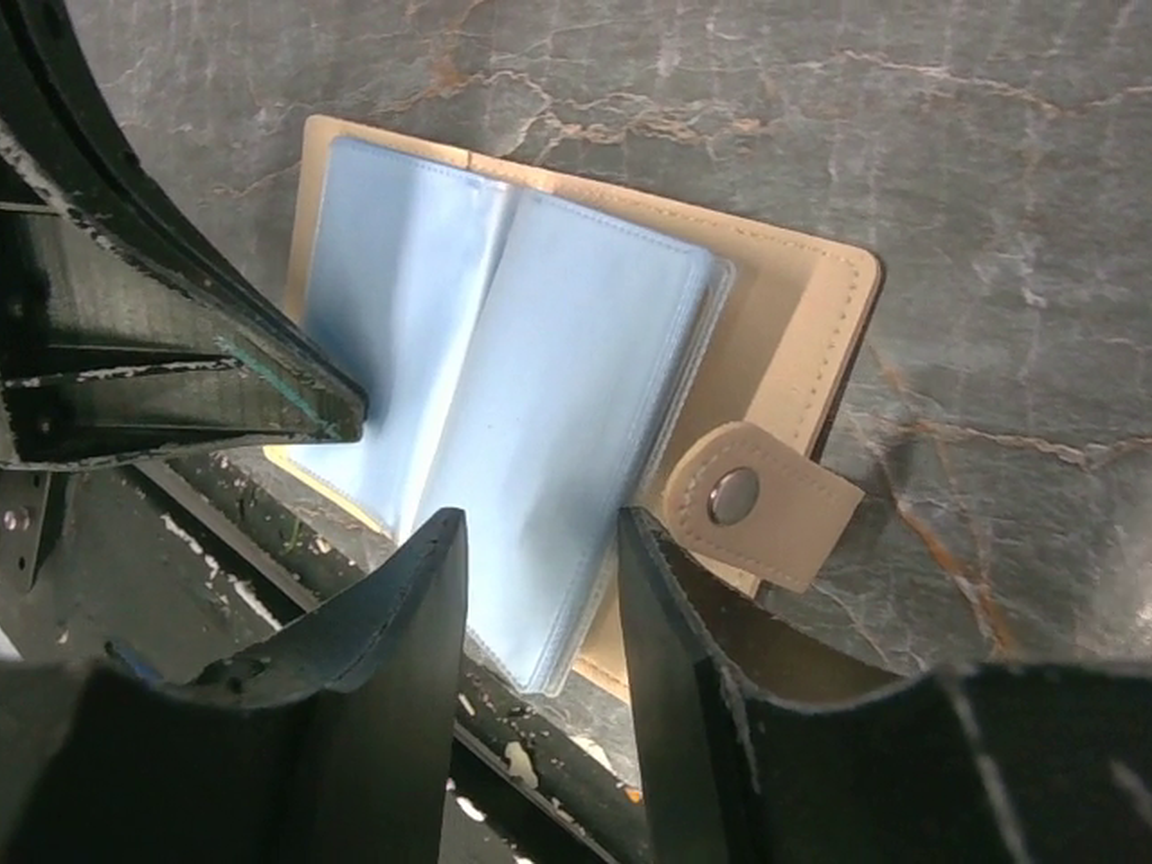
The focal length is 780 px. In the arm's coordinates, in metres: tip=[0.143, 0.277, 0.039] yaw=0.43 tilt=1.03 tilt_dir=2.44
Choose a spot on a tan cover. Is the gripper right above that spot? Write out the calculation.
Tan cover: pixel (809, 279)
Spot straight below the gripper: (595, 516)
Error right in the image ≈ 0.042 m
Error up in the image ≈ 0.047 m
Image right, in the arm's axes = (cos(yaw), sin(yaw)) = (cos(0.43), sin(0.43)) = (0.909, 0.417)
Image up, in the arm's axes = (-sin(yaw), cos(yaw)) = (-0.417, 0.909)
Move = error right × image right + error up × image up = 0.042 × (0.909, 0.417) + 0.047 × (-0.417, 0.909) = (0.019, 0.060) m
Goal = tip + move = (0.143, 0.277) + (0.019, 0.060) = (0.162, 0.337) m
Distance to move = √(0.019² + 0.060²) = 0.063 m
Lined up (within 0.02 m)? 0.063 ≥ 0.02, so no
